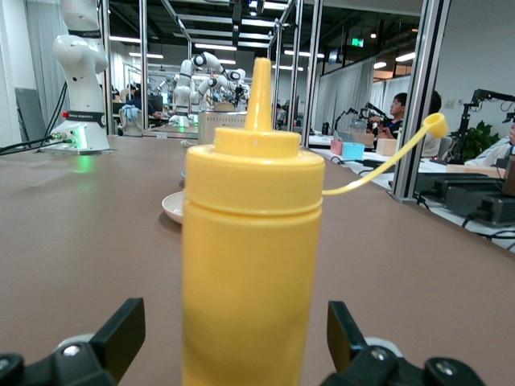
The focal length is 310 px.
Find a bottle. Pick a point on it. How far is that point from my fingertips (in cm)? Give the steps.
Where the fingertips would meet: pixel (238, 307), depth ≈ 16.4 cm
Bottle: pixel (253, 192), depth ≈ 11.8 cm
Ahead = object depth - fingertip depth = 11.8 - 16.4 = -4.6 cm
Right of the fingertips ≈ 0.8 cm
Down from the fingertips ≈ -6.0 cm
Total distance = √(ahead² + right² + down²) = √((-4.6)² + 0.8² + (-6.0)²) = 7.6 cm
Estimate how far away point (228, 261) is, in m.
0.125
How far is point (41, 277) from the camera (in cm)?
32.1
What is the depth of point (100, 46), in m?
1.126
